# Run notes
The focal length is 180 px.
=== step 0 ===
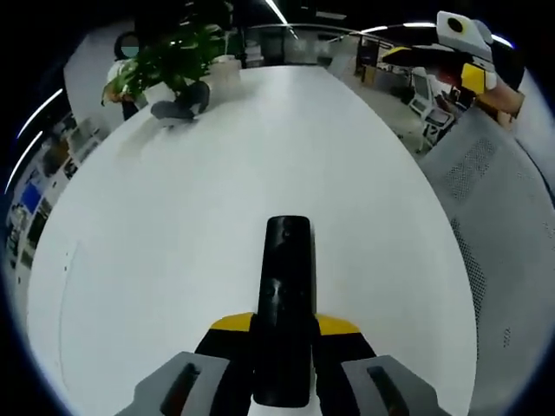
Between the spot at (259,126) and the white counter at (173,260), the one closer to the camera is the white counter at (173,260).
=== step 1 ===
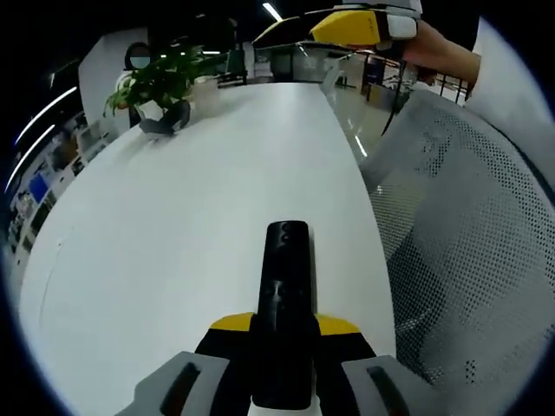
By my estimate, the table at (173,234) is 17.8 centimetres from the camera.
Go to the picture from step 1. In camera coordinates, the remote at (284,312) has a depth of 10.8 centimetres.
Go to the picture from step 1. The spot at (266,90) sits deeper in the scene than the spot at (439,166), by 69.6 centimetres.
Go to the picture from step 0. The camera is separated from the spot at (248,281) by 14.2 centimetres.
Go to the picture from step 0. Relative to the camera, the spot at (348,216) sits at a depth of 17.7 centimetres.
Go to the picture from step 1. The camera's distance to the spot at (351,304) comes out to 13.0 centimetres.
